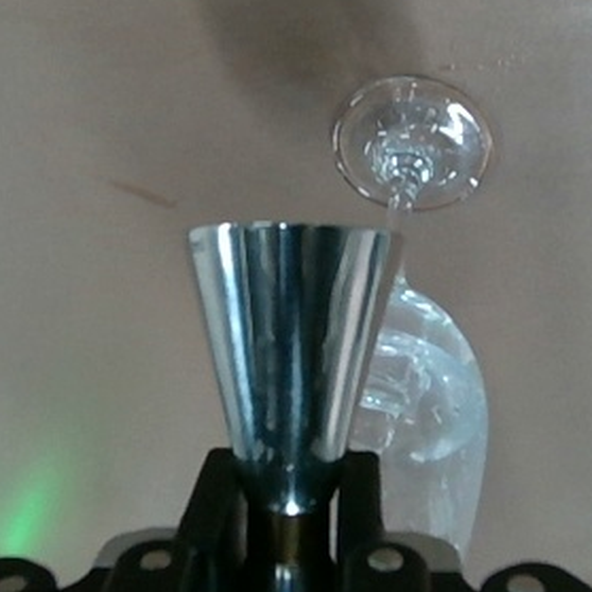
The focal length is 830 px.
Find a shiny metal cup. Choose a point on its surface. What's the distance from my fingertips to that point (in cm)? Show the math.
Where the fingertips would meet: pixel (290, 530), depth ≈ 16.4 cm
Shiny metal cup: pixel (296, 293), depth ≈ 13.7 cm
Forward = object depth - fingertip depth = 13.7 - 16.4 = -2.7 cm
Right of the fingertips ≈ 0.3 cm
Down from the fingertips ≈ -5.0 cm
Straight-line distance = √(forward² + right² + down²) = √((-2.7)² + 0.3² + (-5.0)²) = 5.7 cm
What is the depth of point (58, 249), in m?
0.435
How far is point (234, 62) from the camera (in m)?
0.340
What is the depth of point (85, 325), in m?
0.475
